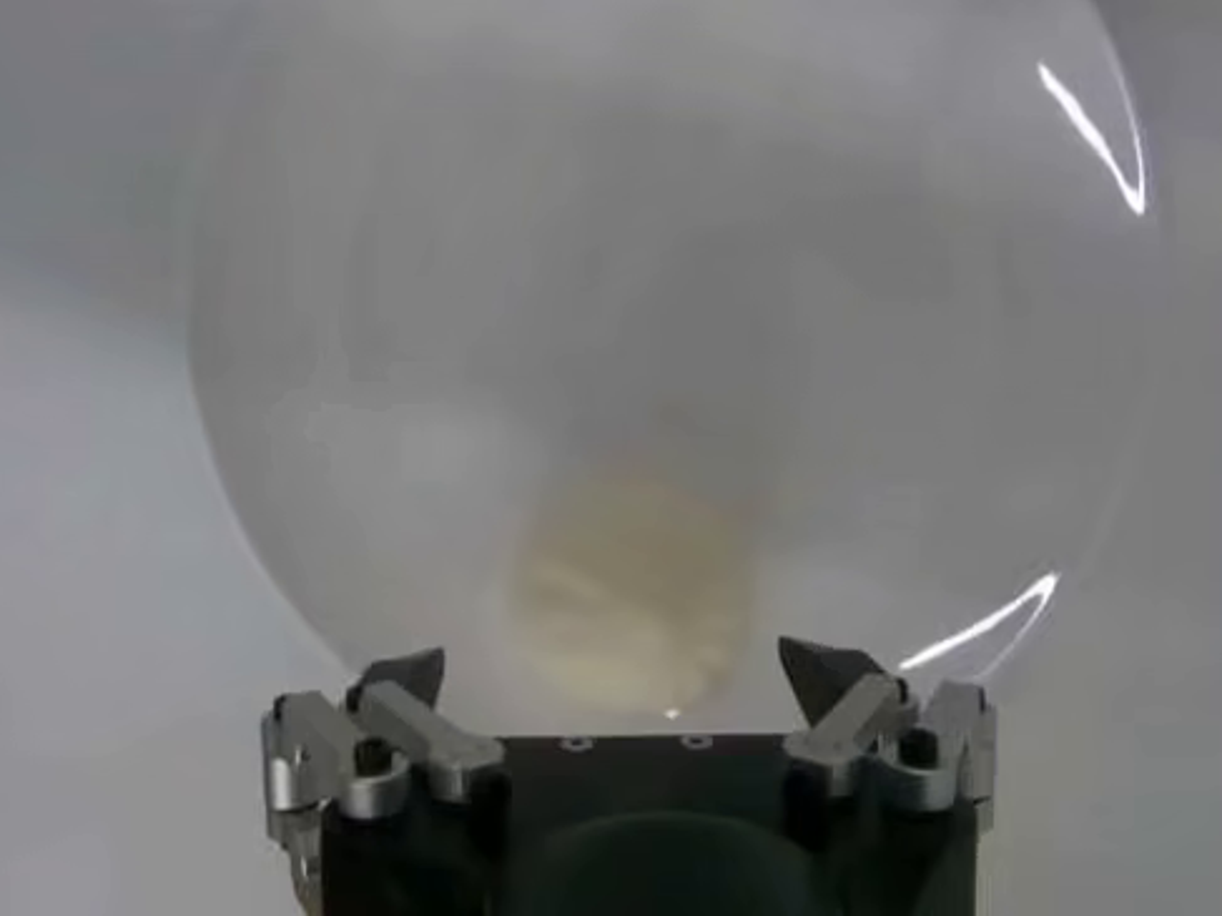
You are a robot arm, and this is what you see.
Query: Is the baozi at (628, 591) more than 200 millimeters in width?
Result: No.
